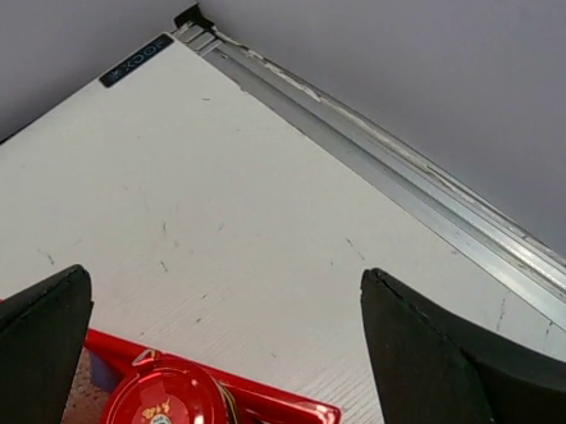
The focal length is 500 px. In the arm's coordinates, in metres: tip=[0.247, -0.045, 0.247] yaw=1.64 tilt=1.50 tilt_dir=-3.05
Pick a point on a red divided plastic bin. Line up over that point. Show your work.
Red divided plastic bin: at (304, 422)
Spot straight below the gripper: (325, 413)
Offset right in the image ≈ -0.015 m
Offset up in the image ≈ 0.000 m
Image right, in the arm's axes = (cos(yaw), sin(yaw)) = (cos(1.64), sin(1.64)) = (-0.069, 0.998)
Image up, in the arm's axes = (-sin(yaw), cos(yaw)) = (-0.998, -0.069)
Move = offset right × image right + offset up × image up = -0.015 × (-0.069, 0.998) + 0.000 × (-0.998, -0.069) = (0.001, -0.015) m
Target = tip + move = (0.247, -0.045) + (0.001, -0.015) = (0.248, -0.060) m
Length of the move = √(0.001² + (-0.015)²) = 0.015 m
Lined up to begin with (within 0.02 m)? 0.015 < 0.02, so yes
